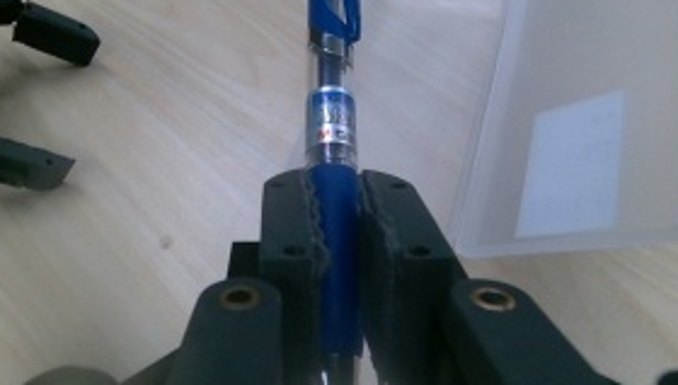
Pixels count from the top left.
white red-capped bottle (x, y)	not in frame
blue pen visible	yes
